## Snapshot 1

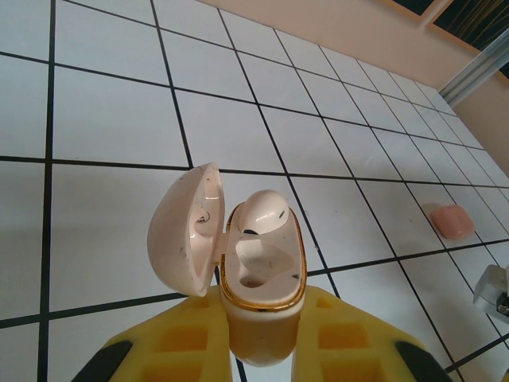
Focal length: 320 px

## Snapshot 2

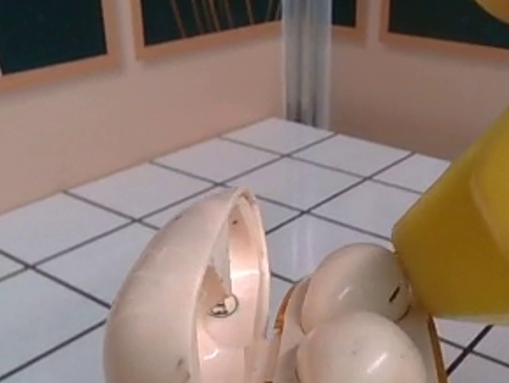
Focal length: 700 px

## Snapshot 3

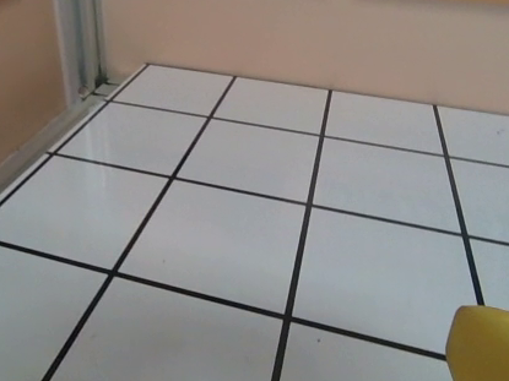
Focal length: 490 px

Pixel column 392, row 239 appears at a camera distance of 32.1 cm.
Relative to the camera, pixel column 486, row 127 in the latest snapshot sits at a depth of 45.8 cm.
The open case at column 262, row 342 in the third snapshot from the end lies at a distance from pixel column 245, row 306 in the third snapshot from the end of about 1.3 cm.
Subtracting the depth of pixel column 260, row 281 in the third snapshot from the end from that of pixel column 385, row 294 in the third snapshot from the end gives 19.9 cm.
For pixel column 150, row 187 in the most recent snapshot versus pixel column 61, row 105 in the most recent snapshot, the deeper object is pixel column 61, row 105 in the most recent snapshot.
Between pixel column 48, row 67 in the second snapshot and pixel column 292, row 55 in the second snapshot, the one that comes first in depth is pixel column 48, row 67 in the second snapshot.
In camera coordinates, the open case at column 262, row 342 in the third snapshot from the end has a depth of 7.7 cm.
